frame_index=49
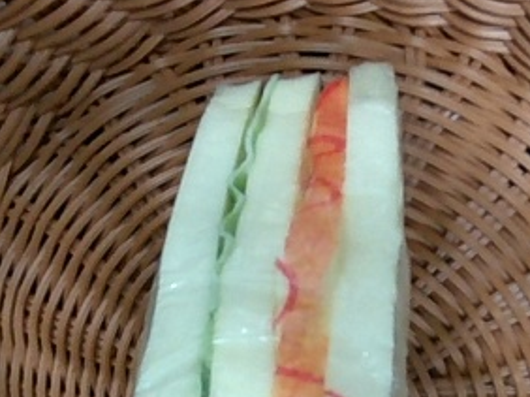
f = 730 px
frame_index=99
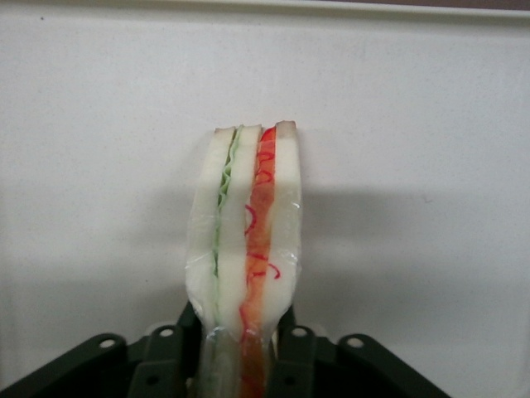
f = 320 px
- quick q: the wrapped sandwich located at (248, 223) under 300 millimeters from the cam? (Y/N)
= Y
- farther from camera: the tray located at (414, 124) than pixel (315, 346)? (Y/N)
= Y
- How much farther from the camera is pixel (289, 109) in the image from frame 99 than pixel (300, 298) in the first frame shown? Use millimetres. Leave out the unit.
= 55
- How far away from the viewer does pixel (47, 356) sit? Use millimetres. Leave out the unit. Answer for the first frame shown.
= 226
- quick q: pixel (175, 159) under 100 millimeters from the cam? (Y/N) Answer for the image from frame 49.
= N
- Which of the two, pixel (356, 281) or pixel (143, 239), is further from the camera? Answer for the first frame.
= pixel (143, 239)
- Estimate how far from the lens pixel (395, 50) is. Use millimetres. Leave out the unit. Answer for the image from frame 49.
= 190
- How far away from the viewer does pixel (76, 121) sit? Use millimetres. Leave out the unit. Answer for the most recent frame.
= 183
